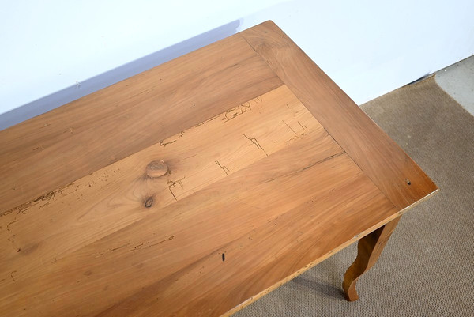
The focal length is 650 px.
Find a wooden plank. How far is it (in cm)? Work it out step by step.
Location: (342, 117)
Opposite edges: (253, 27), (419, 199)
Size in pixels = sqrt((419 - 253)^2 + (199 - 27)^2) = 239 px
Actual size ≈ 79.7 cm
Distance = focal length * actual size / size in pixels = 650 * 79.7 / 239 = 216.8 cm
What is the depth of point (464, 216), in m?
3.03
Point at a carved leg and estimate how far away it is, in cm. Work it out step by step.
Location: (366, 257)
Opposite edges: (345, 296), (399, 216)
Size in pixels = sqrt((399 - 345)^2 + (296 - 216)^2) = 97 px
Actual size ≈ 35.1 cm
Distance = focal length * actual size / size in pixels = 650 * 35.1 / 97 = 235.2 cm
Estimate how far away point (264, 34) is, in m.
2.44
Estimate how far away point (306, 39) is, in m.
2.80
